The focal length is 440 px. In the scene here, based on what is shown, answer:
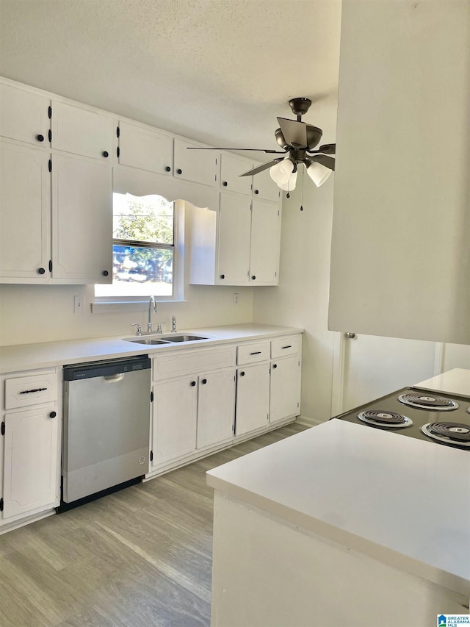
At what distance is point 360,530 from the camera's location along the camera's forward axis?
930 mm

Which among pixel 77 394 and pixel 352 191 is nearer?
pixel 352 191

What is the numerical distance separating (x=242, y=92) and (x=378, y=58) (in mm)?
1939

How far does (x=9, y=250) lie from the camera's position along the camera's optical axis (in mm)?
2572

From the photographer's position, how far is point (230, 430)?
3.62m

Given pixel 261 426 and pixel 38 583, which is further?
pixel 261 426

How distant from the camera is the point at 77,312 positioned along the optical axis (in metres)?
3.21

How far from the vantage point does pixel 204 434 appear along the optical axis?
339 centimetres

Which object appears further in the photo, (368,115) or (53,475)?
(53,475)

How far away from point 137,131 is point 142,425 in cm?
206

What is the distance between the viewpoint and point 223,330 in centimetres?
405

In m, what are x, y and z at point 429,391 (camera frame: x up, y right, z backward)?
(-0.38, 0.95, -2.15)

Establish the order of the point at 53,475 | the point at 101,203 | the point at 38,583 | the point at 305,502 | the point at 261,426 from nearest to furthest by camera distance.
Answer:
the point at 305,502 < the point at 38,583 < the point at 53,475 < the point at 101,203 < the point at 261,426

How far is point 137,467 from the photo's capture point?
2924 millimetres

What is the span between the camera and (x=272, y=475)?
1180 millimetres

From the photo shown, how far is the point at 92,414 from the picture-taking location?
2.63 metres

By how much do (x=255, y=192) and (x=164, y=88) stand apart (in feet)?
5.52

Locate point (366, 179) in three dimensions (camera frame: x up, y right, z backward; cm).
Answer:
(27, 26, -89)

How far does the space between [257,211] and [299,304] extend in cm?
101

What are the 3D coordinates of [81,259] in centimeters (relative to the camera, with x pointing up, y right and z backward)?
(36, -102, -292)

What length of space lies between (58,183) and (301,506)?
8.19ft

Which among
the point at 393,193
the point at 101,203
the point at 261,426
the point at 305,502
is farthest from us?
the point at 261,426

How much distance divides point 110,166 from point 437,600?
295 cm
